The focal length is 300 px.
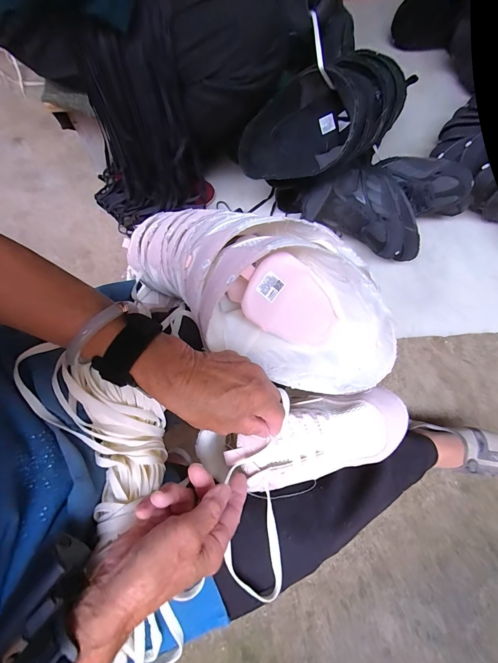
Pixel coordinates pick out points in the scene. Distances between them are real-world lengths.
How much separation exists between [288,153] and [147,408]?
54.0cm

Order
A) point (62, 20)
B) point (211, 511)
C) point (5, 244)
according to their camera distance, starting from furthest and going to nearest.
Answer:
point (62, 20)
point (211, 511)
point (5, 244)

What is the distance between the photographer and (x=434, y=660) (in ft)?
1.933

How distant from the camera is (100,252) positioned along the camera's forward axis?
0.754 metres

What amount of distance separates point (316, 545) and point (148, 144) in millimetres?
730

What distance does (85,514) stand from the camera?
28.1 centimetres

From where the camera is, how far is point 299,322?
33.7cm

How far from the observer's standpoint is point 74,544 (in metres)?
0.247

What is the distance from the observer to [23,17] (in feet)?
1.457

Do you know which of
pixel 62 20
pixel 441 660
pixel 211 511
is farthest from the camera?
pixel 441 660

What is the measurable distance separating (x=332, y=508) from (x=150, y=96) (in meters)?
0.691

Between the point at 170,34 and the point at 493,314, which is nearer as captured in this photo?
the point at 170,34

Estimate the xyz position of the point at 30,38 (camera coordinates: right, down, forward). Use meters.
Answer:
(-0.339, -0.454, 0.472)

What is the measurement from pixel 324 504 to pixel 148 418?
223 millimetres

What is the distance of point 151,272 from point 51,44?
399 mm

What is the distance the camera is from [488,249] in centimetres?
76.6

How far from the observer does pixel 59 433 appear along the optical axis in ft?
0.985

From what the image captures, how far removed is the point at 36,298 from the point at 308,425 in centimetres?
26.3

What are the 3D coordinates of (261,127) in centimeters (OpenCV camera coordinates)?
(2.4, -38.5, 57.6)

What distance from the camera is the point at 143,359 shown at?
228mm

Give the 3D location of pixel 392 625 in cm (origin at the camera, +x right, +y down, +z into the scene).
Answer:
(28.3, 58.0, 60.1)

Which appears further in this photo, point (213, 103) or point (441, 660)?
point (441, 660)

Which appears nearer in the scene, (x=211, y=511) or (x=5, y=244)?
(x=5, y=244)
